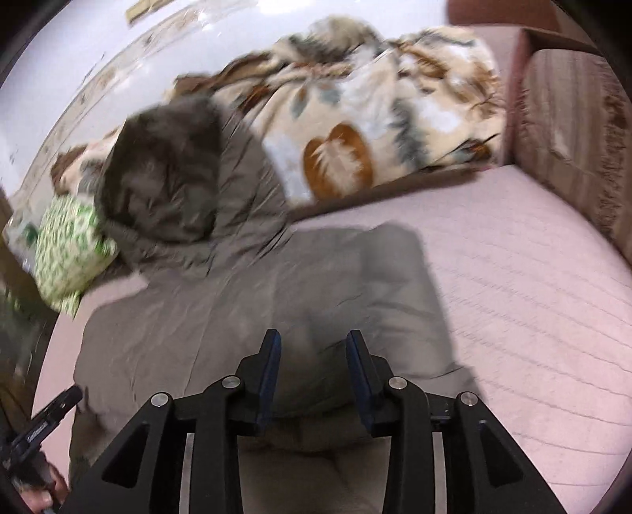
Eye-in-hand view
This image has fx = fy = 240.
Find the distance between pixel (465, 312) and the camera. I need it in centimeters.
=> 20.4 cm
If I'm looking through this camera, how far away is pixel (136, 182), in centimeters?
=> 24.3 cm
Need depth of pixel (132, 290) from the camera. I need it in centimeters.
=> 42.4 cm
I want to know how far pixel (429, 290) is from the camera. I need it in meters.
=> 0.183 m
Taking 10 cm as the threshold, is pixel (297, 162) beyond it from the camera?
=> Yes
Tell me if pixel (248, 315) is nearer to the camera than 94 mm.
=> No
